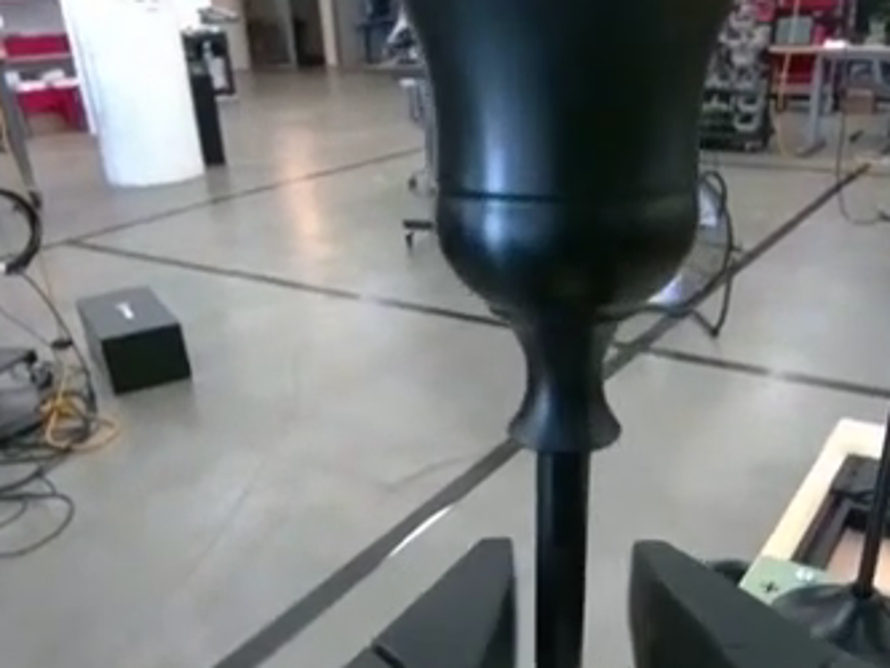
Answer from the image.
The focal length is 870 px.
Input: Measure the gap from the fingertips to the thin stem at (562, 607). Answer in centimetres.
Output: 1.2 centimetres
